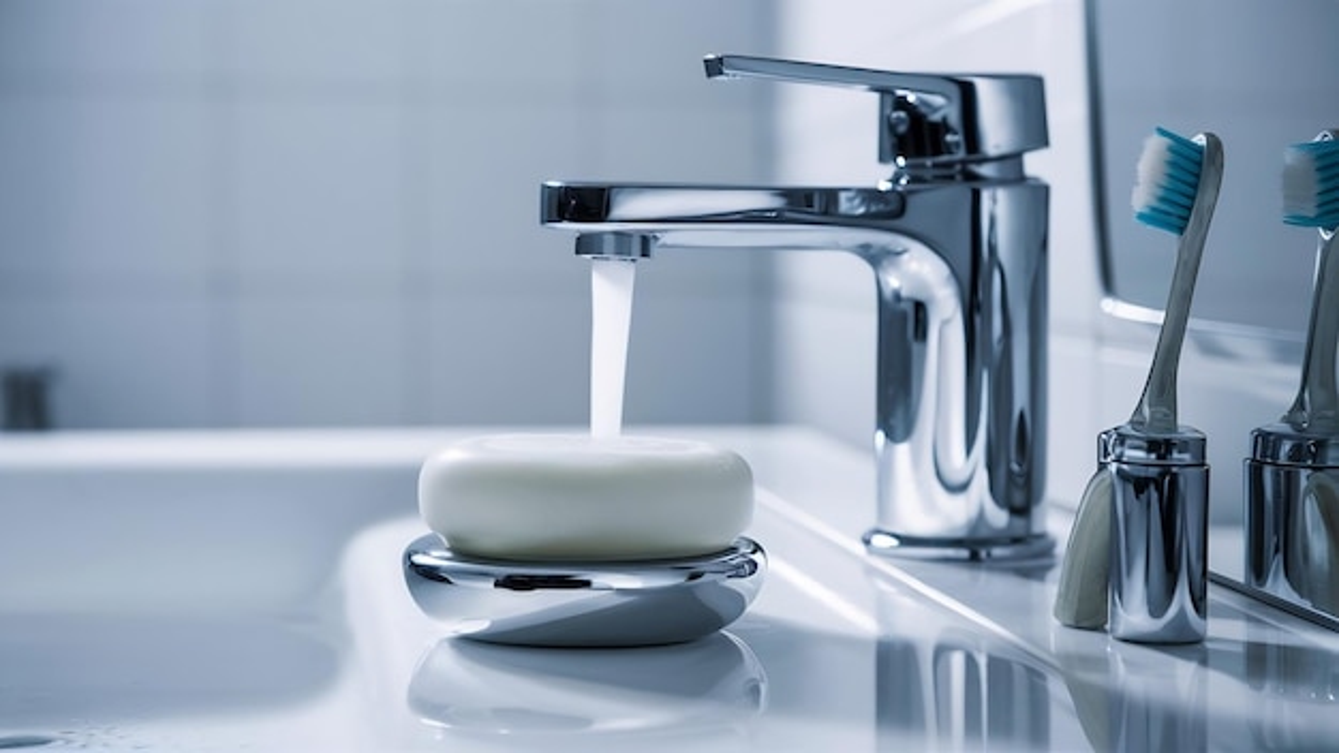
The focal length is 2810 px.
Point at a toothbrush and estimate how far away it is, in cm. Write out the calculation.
Position in the image: (1183, 214)
Opposite edges: (1081, 625), (1201, 133)
Size in the image = sqrt((1201 - 1081)^2 + (625 - 133)^2) = 506 px
Actual size ≈ 15.2 cm
Depth = focal length * actual size / size in the image = 2810 * 15.2 / 506 = 84.4 cm
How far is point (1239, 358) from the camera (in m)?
0.956
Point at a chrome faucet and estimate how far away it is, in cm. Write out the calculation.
Position in the image: (922, 287)
Opposite edges: (743, 56), (1051, 544)
Size in the image = sqrt((1051 - 743)^2 + (544 - 56)^2) = 577 px
Actual size ≈ 20.6 cm
Depth = focal length * actual size / size in the image = 2810 * 20.6 / 577 = 100.3 cm
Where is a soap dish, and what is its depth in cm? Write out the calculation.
Position in the image: (582, 597)
Opposite edges: (411, 593), (753, 593)
Size in the image = 753 - 411 = 342 px
Actual size ≈ 10.0 cm
Depth = focal length * actual size / size in the image = 2810 * 10.0 / 342 = 82.2 cm
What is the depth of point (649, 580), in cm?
81.5
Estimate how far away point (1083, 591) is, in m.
0.862
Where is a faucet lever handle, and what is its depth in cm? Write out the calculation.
Position in the image: (922, 108)
Opposite edges: (704, 65), (1047, 137)
Size in the image = sqrt((1047 - 704)^2 + (137 - 65)^2) = 350 px
Actual size ≈ 12.3 cm
Depth = focal length * actual size / size in the image = 2810 * 12.3 / 350 = 98.8 cm
